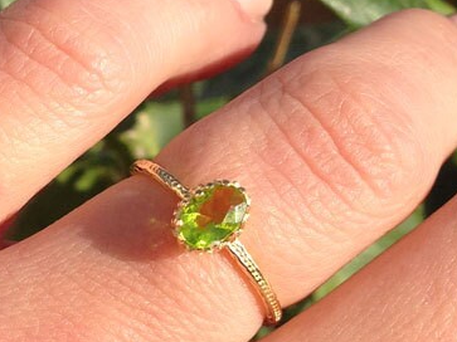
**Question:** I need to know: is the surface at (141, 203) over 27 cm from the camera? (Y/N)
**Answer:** N.

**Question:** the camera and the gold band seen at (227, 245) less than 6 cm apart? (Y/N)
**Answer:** N.

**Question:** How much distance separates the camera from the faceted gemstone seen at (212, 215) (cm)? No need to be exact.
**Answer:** 13 cm.

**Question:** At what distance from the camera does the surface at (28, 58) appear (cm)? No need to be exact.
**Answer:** 14 cm.

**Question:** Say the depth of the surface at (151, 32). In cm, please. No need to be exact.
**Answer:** 15 cm.

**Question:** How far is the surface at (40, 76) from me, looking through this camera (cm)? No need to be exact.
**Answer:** 14 cm.

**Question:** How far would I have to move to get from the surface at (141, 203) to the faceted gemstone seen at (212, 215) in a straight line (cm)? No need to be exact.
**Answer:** 1 cm.

